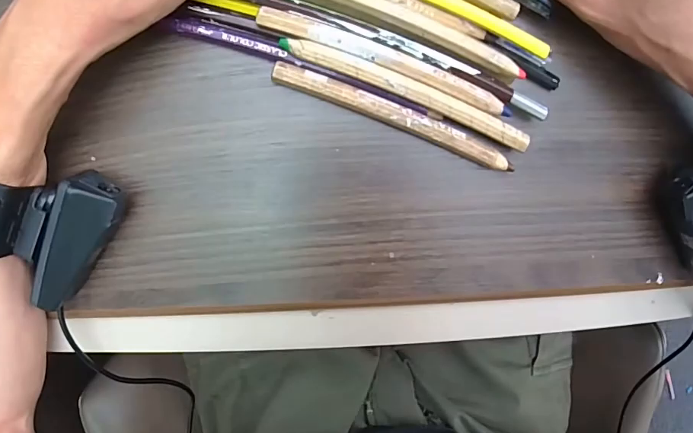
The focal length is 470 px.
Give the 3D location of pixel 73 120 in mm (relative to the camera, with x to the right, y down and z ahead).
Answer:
(-141, -57, 214)

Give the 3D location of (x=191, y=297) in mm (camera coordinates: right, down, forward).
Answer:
(-80, 41, 231)

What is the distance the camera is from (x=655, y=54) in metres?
0.169

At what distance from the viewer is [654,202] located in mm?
226

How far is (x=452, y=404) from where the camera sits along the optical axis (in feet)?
1.244

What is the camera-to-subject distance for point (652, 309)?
9.77 inches

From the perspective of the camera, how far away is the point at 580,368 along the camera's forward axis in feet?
1.352

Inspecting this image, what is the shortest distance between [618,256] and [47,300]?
0.992 feet

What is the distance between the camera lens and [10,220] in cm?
17.1

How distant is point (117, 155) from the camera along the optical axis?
0.217m

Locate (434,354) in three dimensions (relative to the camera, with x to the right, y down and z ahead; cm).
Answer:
(7.9, 11.9, 39.5)

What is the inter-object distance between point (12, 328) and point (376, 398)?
0.309m

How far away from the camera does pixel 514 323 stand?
247mm

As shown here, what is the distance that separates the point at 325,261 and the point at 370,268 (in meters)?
0.022

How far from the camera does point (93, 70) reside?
0.209 meters
